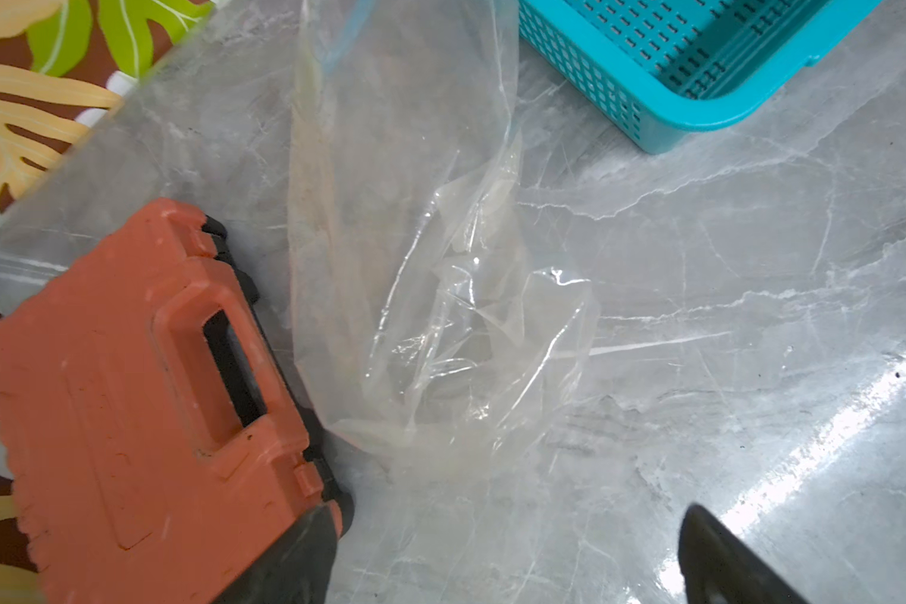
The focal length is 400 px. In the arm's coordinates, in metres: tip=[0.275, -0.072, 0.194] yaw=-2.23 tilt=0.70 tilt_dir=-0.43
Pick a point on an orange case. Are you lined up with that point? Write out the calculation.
Orange case: at (158, 494)
Spot straight below the gripper: (553, 443)
Gap right in the picture ≈ -0.249 m
Gap up in the picture ≈ -0.027 m
Picture right, in the arm's axes = (cos(yaw), sin(yaw)) = (cos(-2.23), sin(-2.23)) = (-0.612, -0.790)
Picture up, in the arm's axes = (-sin(yaw), cos(yaw)) = (0.790, -0.612)
Move = gap right · picture right + gap up · picture up = -0.249 · (-0.612, -0.790) + (-0.027) · (0.790, -0.612) = (0.131, 0.213) m
New position = tip + move = (0.275, -0.072) + (0.131, 0.213) = (0.406, 0.141) m
Length of the move = √(0.131² + 0.213²) = 0.250 m
Lined up (within 0.02 m)? 0.250 ≥ 0.02, so no
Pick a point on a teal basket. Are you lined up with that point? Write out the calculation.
Teal basket: at (678, 36)
Spot straight below the gripper: (553, 443)
Gap right in the picture ≈ 0.101 m
Gap up in the picture ≈ 0.274 m
Picture right, in the arm's axes = (cos(yaw), sin(yaw)) = (cos(-2.23), sin(-2.23)) = (-0.612, -0.790)
Picture up, in the arm's axes = (-sin(yaw), cos(yaw)) = (0.790, -0.612)
Move = gap right · picture right + gap up · picture up = 0.101 · (-0.612, -0.790) + 0.274 · (0.790, -0.612) = (0.155, -0.247) m
New position = tip + move = (0.275, -0.072) + (0.155, -0.247) = (0.430, -0.319) m
Length of the move = √(0.155² + (-0.247)²) = 0.292 m
Lined up (within 0.02 m)? 0.292 ≥ 0.02, so no
